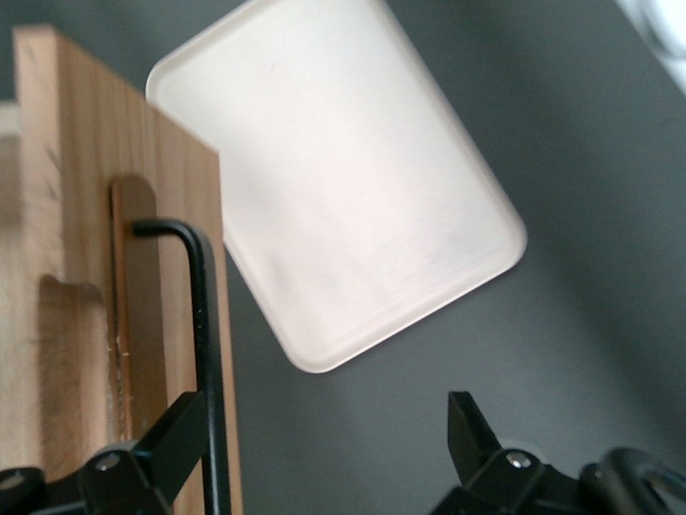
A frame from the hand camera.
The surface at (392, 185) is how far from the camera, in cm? 43.9
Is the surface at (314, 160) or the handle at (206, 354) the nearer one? handle at (206, 354)
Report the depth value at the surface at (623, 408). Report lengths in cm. 40.8
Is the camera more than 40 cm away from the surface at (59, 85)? No.
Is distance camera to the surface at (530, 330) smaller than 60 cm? Yes.
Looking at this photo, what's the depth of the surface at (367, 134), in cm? 44.4
